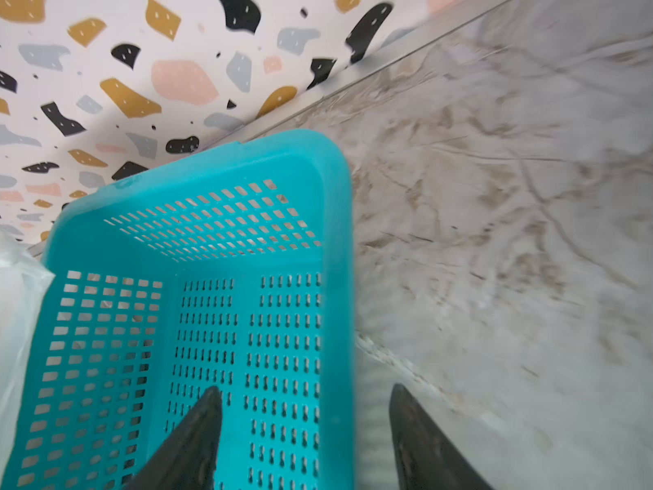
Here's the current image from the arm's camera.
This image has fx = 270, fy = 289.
how far away is point (x=434, y=386) from the camera in this shot
Reply in plain English. -> Looks like 0.179 m.
How far is it from point (x=79, y=255) over to point (x=546, y=454)? Reply in plain English. -> That's roughly 0.346 m.
What's the distance to point (x=610, y=380) from the camera position? Reply in plain English. -> Point (x=610, y=380) sits about 0.151 m away.
What distance separates point (x=434, y=386) from point (x=610, y=380)? Reply in plain English. -> They're about 0.083 m apart.
Now determine: point (x=79, y=255) or point (x=546, y=454), which is farther from the camera? Reply in plain English. -> Point (x=79, y=255).
For this image, determine the depth of point (x=263, y=257). Reply in plain English. -> The camera is 0.236 m from point (x=263, y=257).
